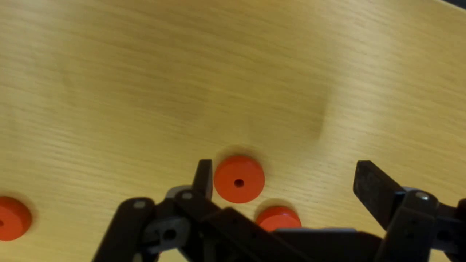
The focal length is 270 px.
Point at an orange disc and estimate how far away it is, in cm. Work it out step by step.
Position in the image: (238, 177)
Endpoints: (239, 155), (239, 202)
Apparent span = 202 − 155 = 47 px
True span ≈ 3.6 cm
Distance = focal length × true span ÷ apparent span = 270 × 3.6 ÷ 47 = 20.7 cm
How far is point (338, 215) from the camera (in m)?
0.216
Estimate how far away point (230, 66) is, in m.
0.169
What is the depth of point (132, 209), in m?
0.103
